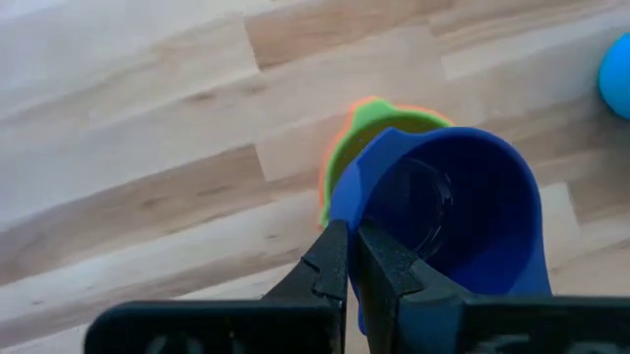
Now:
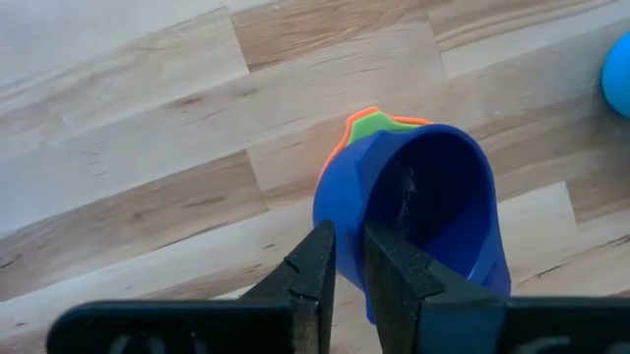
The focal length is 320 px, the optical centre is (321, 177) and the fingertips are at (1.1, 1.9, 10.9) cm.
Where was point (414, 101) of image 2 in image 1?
[416, 100]
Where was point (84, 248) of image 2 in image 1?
[95, 233]
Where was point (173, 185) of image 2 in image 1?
[183, 175]
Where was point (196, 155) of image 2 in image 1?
[206, 147]
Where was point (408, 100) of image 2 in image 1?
[409, 99]
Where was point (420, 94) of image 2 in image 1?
[422, 94]
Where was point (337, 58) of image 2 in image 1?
[341, 59]
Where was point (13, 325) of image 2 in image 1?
[29, 304]
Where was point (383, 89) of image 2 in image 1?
[385, 89]
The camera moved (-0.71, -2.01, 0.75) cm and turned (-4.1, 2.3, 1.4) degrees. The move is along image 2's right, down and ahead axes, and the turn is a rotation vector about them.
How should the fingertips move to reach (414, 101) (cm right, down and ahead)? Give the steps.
Match in image 1: (416, 100)
Lens distortion: small
Without the rotation = (416, 100) rotated by (4.1, -2.3, -1.4) degrees = (402, 74)
Disparity in y = 74 - 101 = -27 px
Pixels from centre = 74 - 177 = -103 px
Depth = (focal length * move down - pixels from centre * move ahead) / disparity = (320 * (-2.01) - (-103) * 0.75) / (-27) = (-643.2 - (-77.25)) / (-27) = -565.95 / (-27) = 21.0 cm
Right of the camera = (x - centre x) * depth / focal length = (414 - 321) * 21.0 / 320 = 6.1 cm
Down from the camera = (y - centre y) * depth / focal length = (101 - 177) * 21.0 / 320 = -5.0 cm
Offset = (right, down, depth) - fingertips = (6.1, -5.0, 21.0) - (1.1, 1.9, 10.9) = (5.0, -6.9, 10.1) cm
Between the fingers? no
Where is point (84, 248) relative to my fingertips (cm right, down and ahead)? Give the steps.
Match in image 1: (95, 233)
Lens distortion: small
Without the rotation = (95, 233) rotated by (4.1, -2.3, -1.4) degrees = (79, 217)
Disparity in y = 217 - 248 = -31 px
Pixels from centre = 217 - 177 = 40 px
Depth = (focal length * move down - pixels from centre * move ahead) / disparity = (320 * (-2.01) - 40 * 0.75) / (-31) = (-643.2 - 30) / (-31) = -673.2 / (-31) = 21.7 cm
Right of the camera ~ -16.3 cm
Down from the camera ~ 4.9 cm
Offset = (right, down, depth) - fingertips = (-16.3, 4.9, 21.7) - (1.1, 1.9, 10.9) = (-17.4, 3.0, 10.8) cm
Between the fingers? no
